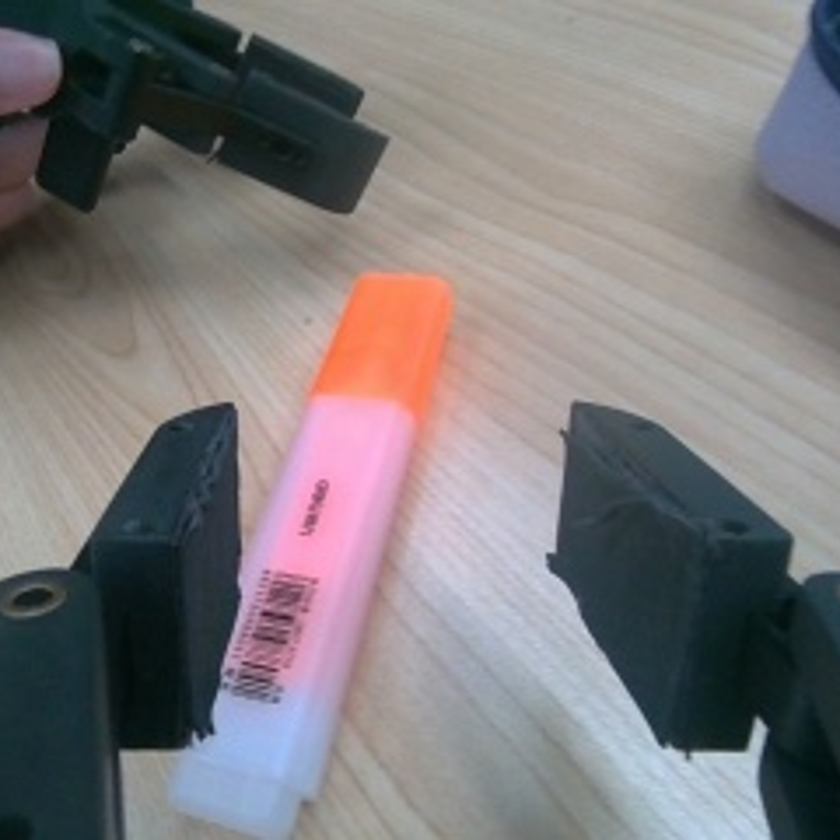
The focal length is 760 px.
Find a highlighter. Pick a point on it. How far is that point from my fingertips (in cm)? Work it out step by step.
Where the fingertips would meet: pixel (398, 463), depth ≈ 11.2 cm
Highlighter: pixel (250, 775), depth ≈ 11.7 cm
Forward = object depth − fingertip depth = 11.7 − 11.2 = 0.5 cm
Right of the fingertips ≈ -2.2 cm
Down from the fingertips ≈ 4.8 cm
Total distance = √(forward² + right² + down²) = √(0.5² + (-2.2)² + 4.8²) = 5.3 cm
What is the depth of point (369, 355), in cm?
16.5
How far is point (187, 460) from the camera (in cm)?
8.5
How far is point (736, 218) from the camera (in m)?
0.196
